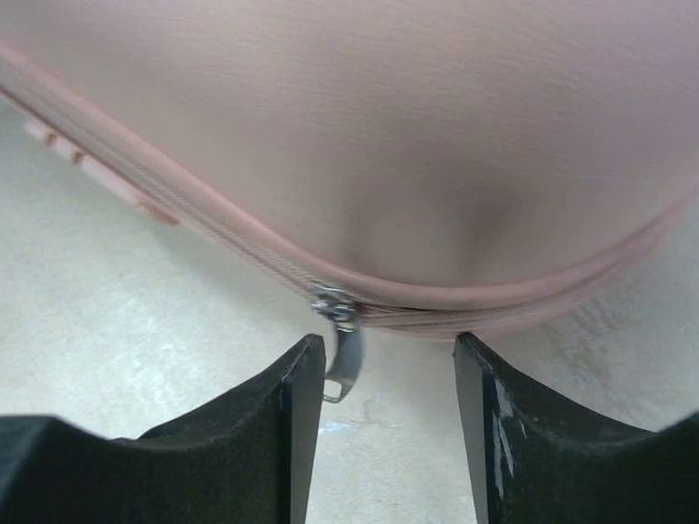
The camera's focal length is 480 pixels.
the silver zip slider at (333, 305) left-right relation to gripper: left
